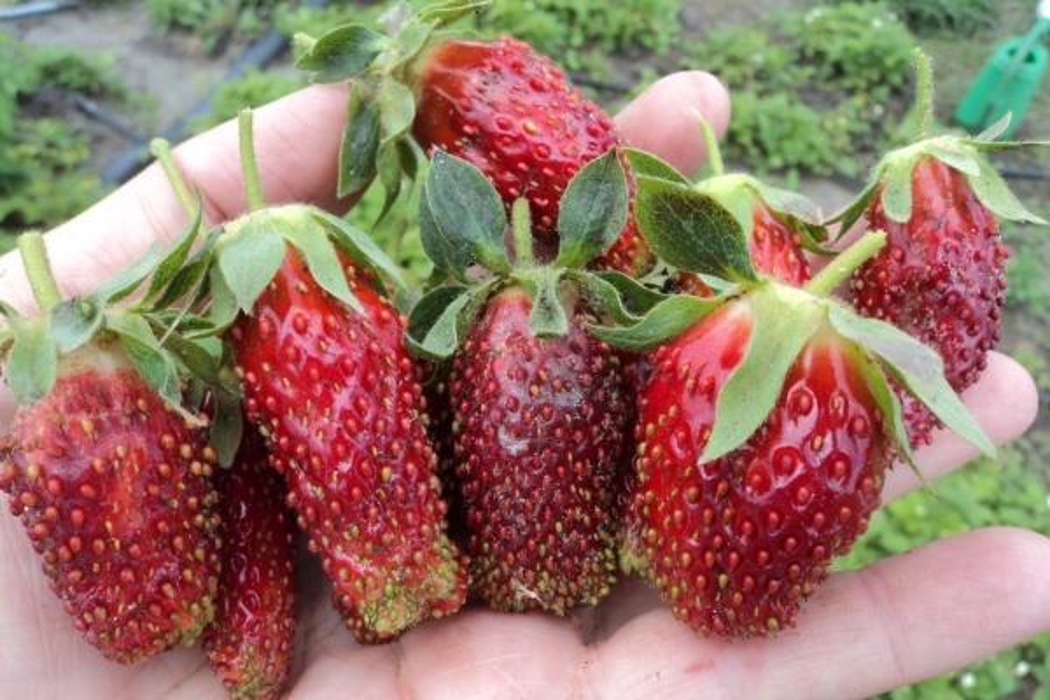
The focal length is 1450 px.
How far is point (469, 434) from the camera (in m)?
0.23
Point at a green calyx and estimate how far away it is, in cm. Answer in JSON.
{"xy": [496, 266], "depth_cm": 22.8}
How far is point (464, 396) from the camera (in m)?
0.23
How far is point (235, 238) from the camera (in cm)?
21.6
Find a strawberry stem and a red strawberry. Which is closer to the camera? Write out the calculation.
Strawberry stem: at (249, 163), depth ≈ 23.5 cm
Red strawberry: at (760, 426), depth ≈ 20.2 cm
Compare the depths: 20.2 < 23.5
Closer to the camera: red strawberry
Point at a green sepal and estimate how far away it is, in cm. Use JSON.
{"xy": [762, 366], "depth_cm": 20.0}
